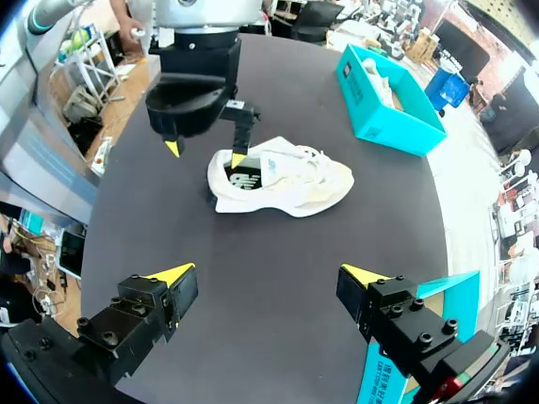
**I'm about to grab the white sneaker. How wide is it, in inches? Leave out the unit.**
4.8

**Say the depth of the white sneaker. Give it in inches. Leave out the unit.**
12.4

